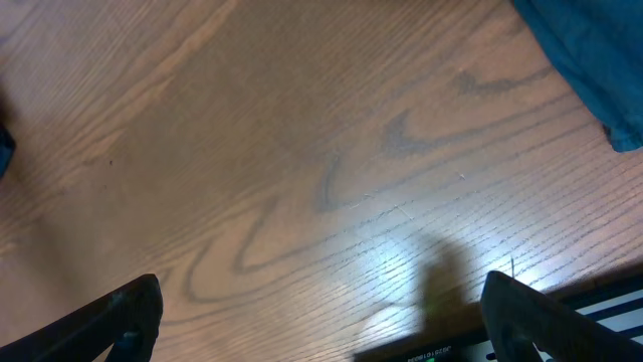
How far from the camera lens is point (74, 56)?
1.383 feet

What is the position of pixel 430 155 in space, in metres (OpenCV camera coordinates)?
(0.100, -0.021, 0.290)

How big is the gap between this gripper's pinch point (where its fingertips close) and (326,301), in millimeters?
279

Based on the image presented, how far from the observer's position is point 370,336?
346 millimetres

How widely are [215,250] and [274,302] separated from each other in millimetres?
95

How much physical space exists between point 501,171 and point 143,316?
0.277 metres

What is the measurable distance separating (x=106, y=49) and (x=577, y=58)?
48.5 cm

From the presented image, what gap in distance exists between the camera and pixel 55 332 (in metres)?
0.062

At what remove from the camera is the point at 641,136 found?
227mm

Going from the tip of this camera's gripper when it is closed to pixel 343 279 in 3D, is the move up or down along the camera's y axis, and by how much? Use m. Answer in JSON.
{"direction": "down", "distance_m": 0.070}

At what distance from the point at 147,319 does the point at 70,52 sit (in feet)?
1.576

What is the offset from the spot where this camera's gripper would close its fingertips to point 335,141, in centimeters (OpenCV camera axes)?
(1.6, -7.2, 22.4)

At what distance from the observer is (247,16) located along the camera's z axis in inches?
12.85

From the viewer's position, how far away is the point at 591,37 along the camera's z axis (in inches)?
8.94

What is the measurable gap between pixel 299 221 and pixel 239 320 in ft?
0.532

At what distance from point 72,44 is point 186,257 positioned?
0.313m

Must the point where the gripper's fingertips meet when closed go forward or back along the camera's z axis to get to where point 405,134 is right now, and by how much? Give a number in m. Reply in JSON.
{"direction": "forward", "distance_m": 0.200}

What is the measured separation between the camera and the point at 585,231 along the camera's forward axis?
0.259m

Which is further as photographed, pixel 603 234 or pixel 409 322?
pixel 409 322

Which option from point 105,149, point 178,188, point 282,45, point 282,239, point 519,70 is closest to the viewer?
point 519,70

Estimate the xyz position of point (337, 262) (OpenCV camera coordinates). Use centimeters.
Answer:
(2.0, 8.8, 34.3)

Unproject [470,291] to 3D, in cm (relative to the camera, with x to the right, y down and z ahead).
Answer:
(14.1, 10.3, 30.0)

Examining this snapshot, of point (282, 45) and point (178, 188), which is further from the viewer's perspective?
point (178, 188)

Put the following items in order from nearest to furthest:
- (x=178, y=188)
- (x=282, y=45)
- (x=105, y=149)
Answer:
1. (x=282, y=45)
2. (x=178, y=188)
3. (x=105, y=149)

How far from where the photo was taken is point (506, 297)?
0.083 meters

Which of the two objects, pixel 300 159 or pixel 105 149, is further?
pixel 105 149

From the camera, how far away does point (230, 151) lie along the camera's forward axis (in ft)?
1.192
